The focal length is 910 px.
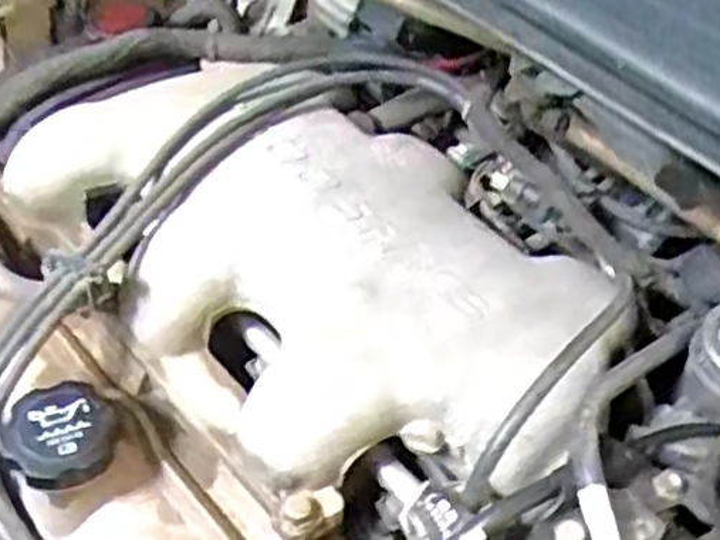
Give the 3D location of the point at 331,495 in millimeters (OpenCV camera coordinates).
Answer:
(-14, 111, 450)

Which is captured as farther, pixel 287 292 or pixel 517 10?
pixel 287 292

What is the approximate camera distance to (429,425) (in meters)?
0.450

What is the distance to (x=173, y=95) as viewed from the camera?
573 millimetres

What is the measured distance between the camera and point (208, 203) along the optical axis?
507 mm

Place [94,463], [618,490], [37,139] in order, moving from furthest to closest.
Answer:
[37,139], [94,463], [618,490]

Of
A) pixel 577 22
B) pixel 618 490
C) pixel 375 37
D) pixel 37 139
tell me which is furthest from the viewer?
pixel 375 37

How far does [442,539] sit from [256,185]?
8.69 inches

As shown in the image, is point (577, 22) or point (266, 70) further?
point (266, 70)

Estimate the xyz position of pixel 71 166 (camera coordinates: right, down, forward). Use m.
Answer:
(-0.187, -0.067, 0.588)

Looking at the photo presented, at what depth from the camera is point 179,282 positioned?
497 millimetres

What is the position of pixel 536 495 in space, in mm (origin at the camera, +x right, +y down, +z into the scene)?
(79, 101, 411)

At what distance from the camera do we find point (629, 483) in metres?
0.426

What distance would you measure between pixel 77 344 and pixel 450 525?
0.852 feet

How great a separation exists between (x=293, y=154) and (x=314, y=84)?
2.60 inches

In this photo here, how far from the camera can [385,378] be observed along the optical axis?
44.4 centimetres

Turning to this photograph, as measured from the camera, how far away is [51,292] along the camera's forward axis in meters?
0.480

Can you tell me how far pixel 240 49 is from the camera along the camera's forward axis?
2.058 ft

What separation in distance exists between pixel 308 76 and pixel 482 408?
0.253 metres

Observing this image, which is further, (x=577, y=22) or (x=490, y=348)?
(x=490, y=348)

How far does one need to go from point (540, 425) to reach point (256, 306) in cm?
16.2

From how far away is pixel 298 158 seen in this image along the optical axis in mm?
544

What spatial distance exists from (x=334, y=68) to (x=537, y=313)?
22.1 centimetres
